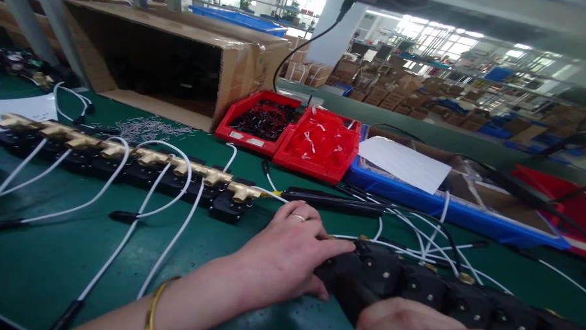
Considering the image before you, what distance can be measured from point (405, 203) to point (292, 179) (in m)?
0.26

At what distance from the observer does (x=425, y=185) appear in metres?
0.45

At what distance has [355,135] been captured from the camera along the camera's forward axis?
489mm

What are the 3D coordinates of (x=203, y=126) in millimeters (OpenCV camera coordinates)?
(-237, -136, 517)

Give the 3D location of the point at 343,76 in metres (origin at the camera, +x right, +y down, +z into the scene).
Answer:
(0.899, -2.088, 3.445)

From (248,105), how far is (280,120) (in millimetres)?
97

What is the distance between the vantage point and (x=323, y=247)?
0.24 metres

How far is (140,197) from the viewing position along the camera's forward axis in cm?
34.2

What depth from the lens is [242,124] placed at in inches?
19.02

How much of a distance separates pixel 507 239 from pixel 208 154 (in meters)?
0.67

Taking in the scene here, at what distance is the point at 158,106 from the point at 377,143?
612 mm

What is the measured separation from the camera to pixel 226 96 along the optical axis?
0.43m

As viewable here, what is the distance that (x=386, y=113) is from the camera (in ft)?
3.66

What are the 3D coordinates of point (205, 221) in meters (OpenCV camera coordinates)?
(-0.138, 0.115, 0.339)

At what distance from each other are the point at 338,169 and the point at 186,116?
43.7 centimetres

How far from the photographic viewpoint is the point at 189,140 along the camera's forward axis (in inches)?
18.24

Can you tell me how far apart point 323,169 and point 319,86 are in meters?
2.46

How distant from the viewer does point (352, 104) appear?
103.0cm
